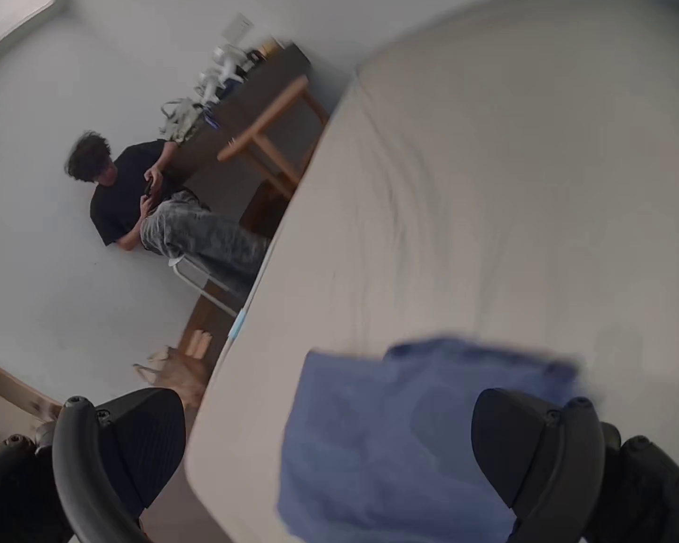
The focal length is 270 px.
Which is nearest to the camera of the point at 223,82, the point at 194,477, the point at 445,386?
the point at 445,386

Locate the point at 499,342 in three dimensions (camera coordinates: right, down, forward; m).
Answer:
(0.140, 0.062, 0.202)

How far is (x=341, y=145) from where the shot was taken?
0.557m

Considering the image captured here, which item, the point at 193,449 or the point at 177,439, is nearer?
the point at 177,439

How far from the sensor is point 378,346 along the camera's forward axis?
274 millimetres

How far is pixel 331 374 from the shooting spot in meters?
0.273

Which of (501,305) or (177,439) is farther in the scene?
(501,305)

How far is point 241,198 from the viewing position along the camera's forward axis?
182.4 cm

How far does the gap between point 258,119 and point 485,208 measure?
83.8 cm

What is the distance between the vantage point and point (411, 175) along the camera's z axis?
37.2cm

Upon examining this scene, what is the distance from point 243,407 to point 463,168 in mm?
455

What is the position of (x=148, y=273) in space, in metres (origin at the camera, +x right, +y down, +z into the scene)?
(-1.101, 0.021, 1.290)

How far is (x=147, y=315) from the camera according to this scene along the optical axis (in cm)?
127.6

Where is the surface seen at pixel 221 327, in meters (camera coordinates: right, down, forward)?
(-0.671, 0.324, 1.406)

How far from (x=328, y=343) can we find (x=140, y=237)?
1.347 meters

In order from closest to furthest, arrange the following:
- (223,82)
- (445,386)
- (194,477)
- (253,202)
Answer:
(445,386)
(194,477)
(223,82)
(253,202)

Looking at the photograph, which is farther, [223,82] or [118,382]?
[118,382]

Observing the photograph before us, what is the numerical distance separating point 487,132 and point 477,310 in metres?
0.268

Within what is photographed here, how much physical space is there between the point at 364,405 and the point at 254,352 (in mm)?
218

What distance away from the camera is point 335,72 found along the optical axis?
3.525 feet

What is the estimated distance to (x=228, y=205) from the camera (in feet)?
5.702

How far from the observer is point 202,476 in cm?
31.3

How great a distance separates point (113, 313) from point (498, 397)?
1677 millimetres
